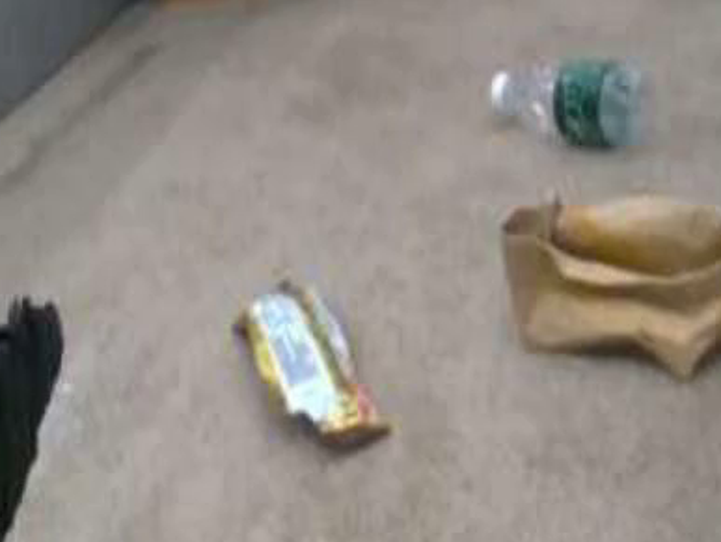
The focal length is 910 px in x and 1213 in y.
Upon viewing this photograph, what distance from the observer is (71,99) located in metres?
1.397

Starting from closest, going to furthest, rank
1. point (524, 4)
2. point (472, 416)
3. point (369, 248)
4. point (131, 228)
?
1. point (472, 416)
2. point (369, 248)
3. point (131, 228)
4. point (524, 4)

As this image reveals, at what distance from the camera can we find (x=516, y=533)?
550mm

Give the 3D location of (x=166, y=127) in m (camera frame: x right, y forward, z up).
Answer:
(-0.257, 1.216, 0.141)

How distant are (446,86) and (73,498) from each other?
62.1 centimetres

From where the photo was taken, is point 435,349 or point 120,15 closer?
point 435,349

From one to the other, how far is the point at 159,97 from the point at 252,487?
772 mm

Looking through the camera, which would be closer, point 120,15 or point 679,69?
point 679,69

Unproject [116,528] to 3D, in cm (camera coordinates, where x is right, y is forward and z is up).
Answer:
(-17.1, 63.0, -13.6)

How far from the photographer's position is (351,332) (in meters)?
0.755

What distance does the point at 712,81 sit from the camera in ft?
3.195

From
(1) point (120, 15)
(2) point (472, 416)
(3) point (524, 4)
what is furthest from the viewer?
(1) point (120, 15)

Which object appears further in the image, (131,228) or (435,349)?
(131,228)

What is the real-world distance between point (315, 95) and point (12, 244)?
0.397 meters

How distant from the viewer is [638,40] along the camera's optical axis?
1.107 m

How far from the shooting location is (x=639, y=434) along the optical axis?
1.945 feet

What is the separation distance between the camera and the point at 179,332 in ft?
2.667

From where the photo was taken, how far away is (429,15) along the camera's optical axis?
1335 mm

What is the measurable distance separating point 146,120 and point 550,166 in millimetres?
601

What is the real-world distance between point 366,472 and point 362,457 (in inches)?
0.60

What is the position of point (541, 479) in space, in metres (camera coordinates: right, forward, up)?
(0.116, 0.582, -0.101)

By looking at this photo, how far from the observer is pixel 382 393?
68.4cm

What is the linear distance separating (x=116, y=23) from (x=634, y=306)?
4.121 feet
